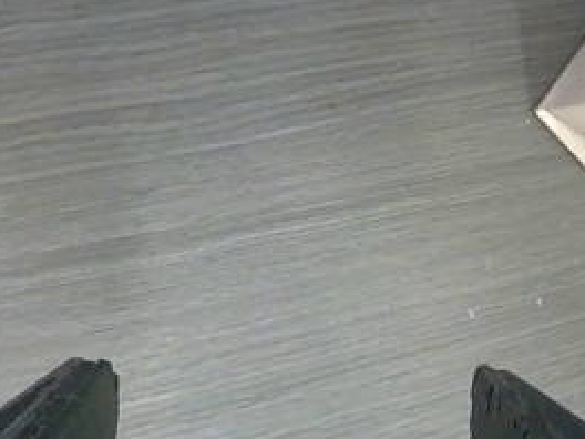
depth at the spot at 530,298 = 378 mm
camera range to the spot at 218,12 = 326 mm
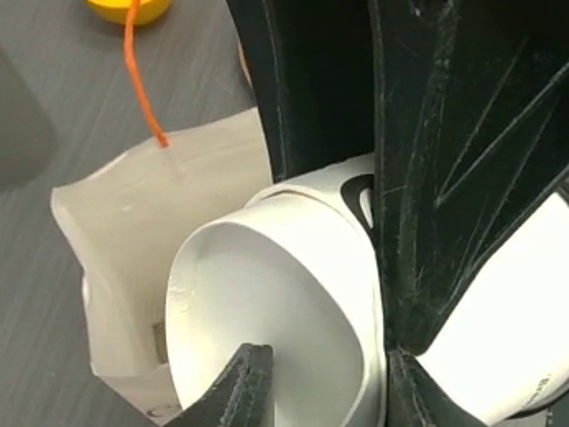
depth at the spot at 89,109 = 722 mm
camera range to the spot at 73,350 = 597 mm
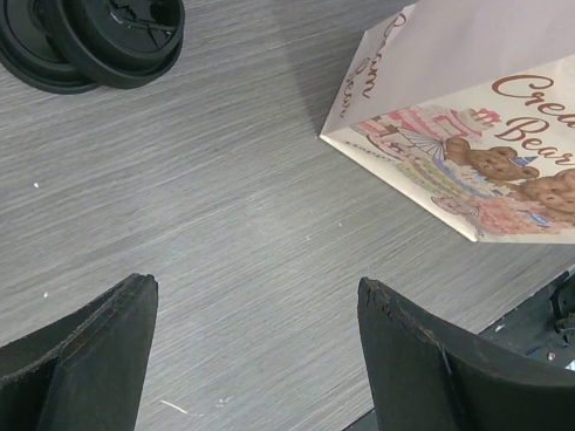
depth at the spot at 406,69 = 317 mm
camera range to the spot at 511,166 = 316 mm
